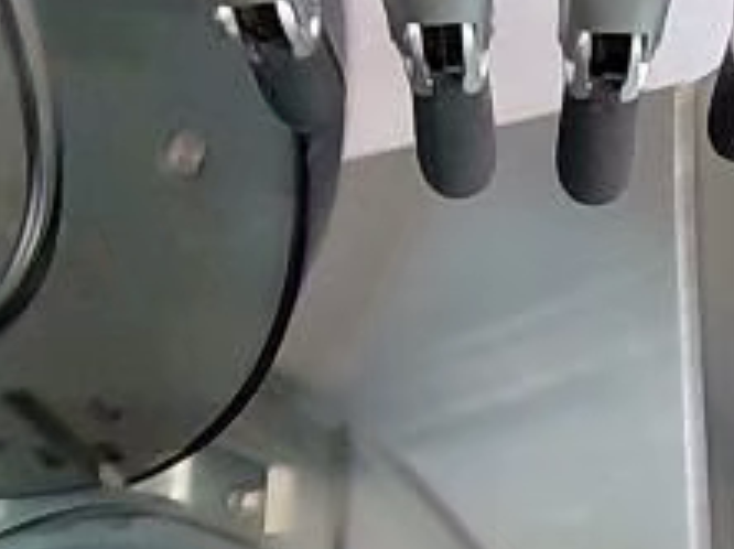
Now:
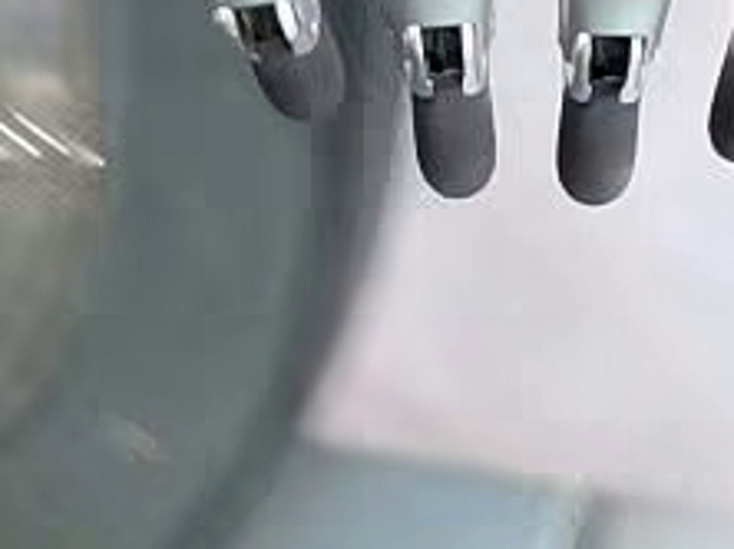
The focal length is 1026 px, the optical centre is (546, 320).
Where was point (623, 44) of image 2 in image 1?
on the gripper
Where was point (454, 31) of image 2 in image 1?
on the gripper
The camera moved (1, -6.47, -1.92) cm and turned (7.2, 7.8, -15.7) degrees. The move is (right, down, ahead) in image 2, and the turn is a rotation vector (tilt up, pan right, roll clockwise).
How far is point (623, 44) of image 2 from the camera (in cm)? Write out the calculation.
Same point in image 1: it moves with the camera, so can't triangulate
Depth by eye ≈ 14.2 cm
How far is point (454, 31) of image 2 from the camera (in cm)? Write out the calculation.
Same point in image 1: it moves with the camera, so can't triangulate
Depth by eye ≈ 14.1 cm
